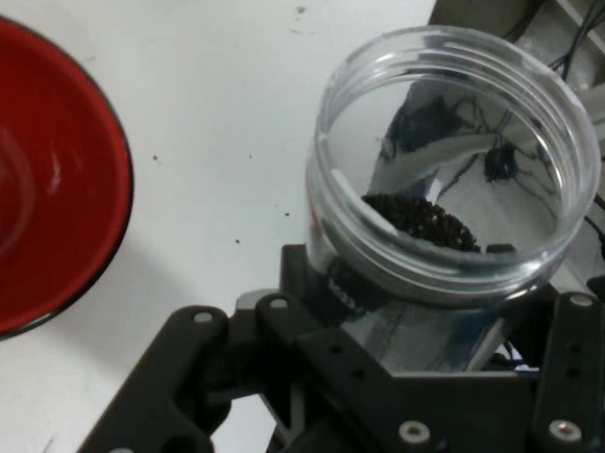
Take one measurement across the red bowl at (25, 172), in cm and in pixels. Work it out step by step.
Actual size ≈ 13.3 cm
Edges: (49, 41), (49, 320)
Size in pixels = 320 − 41 = 279 px
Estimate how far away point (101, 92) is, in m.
0.32
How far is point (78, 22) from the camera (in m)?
0.38
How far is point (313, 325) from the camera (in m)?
0.13
